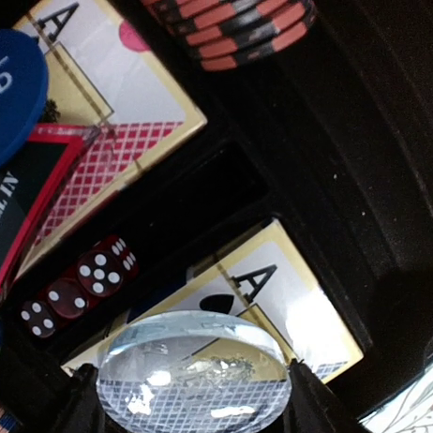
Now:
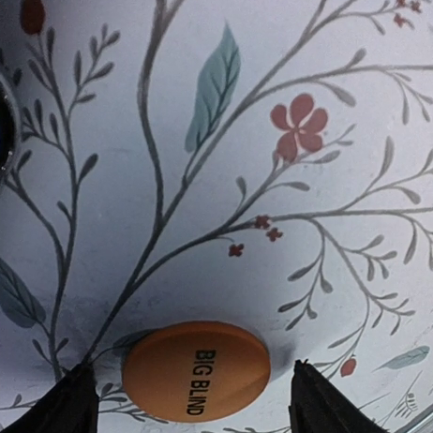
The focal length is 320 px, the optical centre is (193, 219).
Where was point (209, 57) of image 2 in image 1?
[432, 381]
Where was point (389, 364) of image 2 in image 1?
out of view
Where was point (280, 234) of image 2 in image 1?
[415, 431]
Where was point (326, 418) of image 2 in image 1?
on the gripper
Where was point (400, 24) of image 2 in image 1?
out of view
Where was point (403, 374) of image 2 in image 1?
out of view
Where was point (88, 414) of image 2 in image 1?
on the gripper
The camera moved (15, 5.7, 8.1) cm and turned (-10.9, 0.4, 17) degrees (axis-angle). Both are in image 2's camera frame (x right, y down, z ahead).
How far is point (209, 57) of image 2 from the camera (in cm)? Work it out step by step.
In image 1: (432, 381)
Lens distortion: too large to triangulate
Estimated depth ~ 6.2 cm
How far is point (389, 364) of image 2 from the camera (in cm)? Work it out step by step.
In image 1: out of view, so can't triangulate
Estimated depth ~ 10.7 cm
